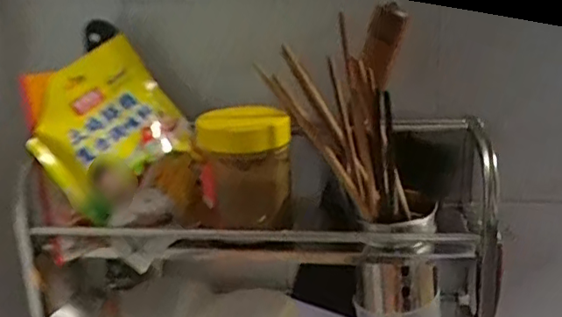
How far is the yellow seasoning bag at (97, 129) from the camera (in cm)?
52.2
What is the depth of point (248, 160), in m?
0.475
